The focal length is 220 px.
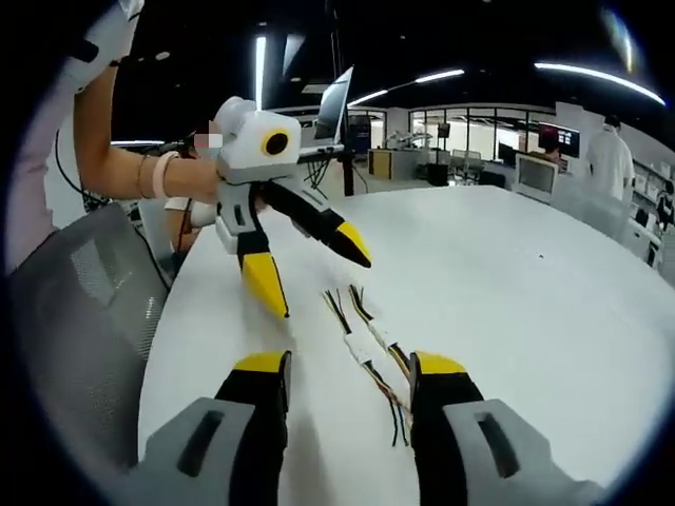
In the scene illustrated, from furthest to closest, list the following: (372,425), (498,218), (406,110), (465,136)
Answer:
(406,110) > (465,136) > (498,218) > (372,425)

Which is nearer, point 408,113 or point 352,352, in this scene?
point 352,352

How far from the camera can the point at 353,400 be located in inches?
5.45

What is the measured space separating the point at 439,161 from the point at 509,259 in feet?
17.522

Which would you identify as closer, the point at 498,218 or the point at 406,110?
the point at 498,218

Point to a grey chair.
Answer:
(79, 306)

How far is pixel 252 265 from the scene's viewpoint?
159mm

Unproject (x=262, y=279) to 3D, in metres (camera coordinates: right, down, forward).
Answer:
(-0.061, 0.017, 0.157)

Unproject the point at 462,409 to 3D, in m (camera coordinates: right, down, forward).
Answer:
(0.042, 0.054, 0.056)

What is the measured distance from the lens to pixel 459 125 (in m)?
4.469

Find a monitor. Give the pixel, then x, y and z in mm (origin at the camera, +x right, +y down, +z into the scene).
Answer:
(336,100), at (-22, -475, 556)

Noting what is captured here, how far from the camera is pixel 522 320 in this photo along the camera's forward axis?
0.180m

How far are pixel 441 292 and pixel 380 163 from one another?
5.240 m

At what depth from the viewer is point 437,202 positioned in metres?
0.572

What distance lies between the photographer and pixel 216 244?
15.84 inches

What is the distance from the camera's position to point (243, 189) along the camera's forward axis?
0.590 ft

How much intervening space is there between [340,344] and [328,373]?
1.30 inches

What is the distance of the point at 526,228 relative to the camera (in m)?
0.411

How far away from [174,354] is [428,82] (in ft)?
20.388
